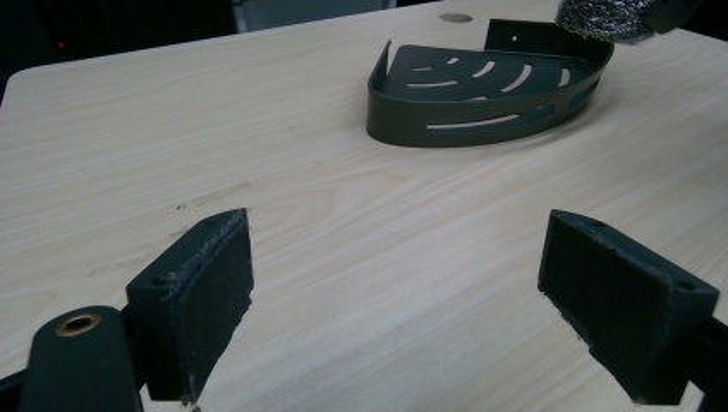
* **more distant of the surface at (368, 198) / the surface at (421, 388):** The surface at (368, 198)
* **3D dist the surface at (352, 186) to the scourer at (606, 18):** 7 inches
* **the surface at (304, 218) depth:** 10 inches
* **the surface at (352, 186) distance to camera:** 11 inches
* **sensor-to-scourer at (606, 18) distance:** 9 inches
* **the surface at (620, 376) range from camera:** 3 inches
